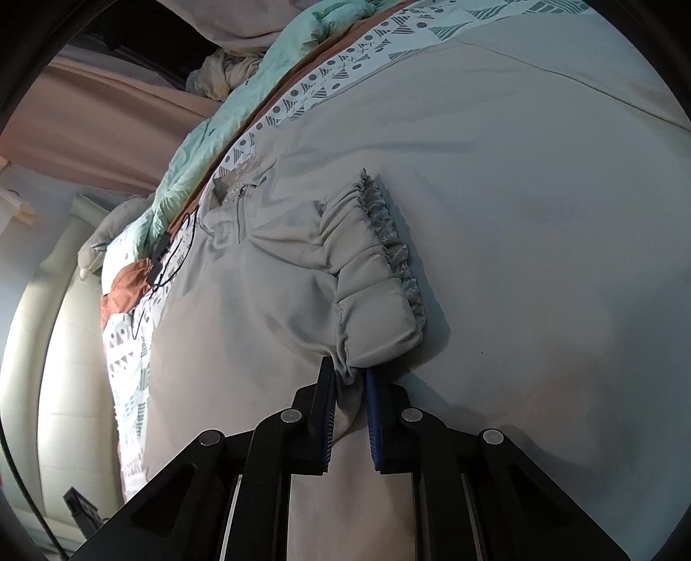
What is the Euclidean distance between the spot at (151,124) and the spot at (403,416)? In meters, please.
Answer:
1.543 meters
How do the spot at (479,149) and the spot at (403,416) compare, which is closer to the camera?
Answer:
the spot at (403,416)
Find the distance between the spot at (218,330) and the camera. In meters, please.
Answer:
0.215 meters
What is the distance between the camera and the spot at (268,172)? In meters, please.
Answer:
0.279 meters
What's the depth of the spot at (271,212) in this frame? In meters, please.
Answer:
0.236 meters
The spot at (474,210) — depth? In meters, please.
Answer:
0.106 meters
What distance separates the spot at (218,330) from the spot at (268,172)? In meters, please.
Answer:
0.188 meters
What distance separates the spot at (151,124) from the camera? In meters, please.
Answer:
0.829 meters
